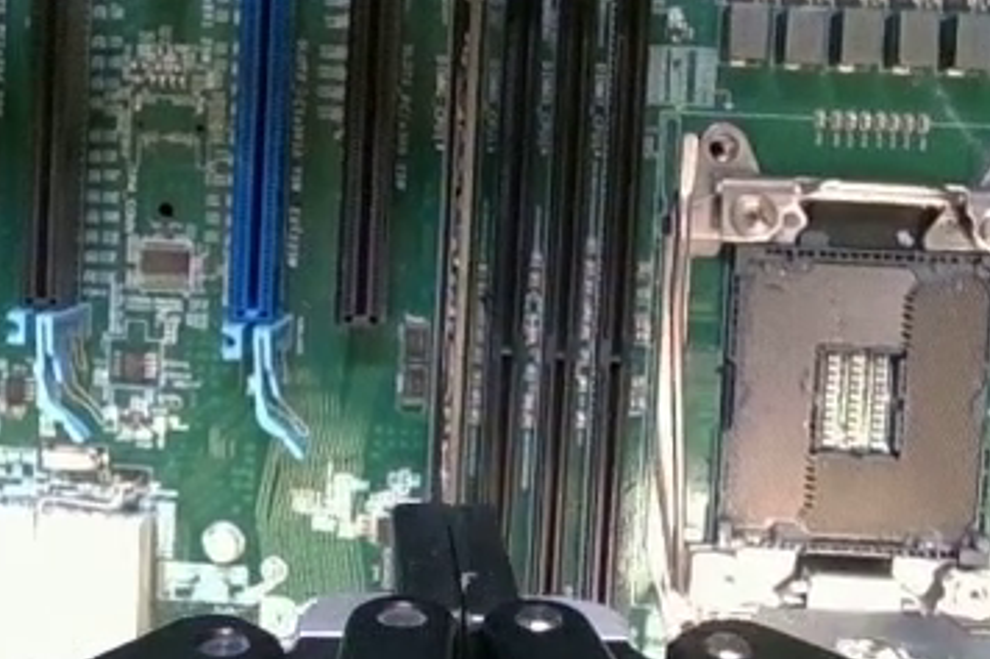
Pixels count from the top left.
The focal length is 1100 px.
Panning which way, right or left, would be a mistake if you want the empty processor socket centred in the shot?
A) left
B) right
A

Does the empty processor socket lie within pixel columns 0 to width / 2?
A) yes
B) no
B

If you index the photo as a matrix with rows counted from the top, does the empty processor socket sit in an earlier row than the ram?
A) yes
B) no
B

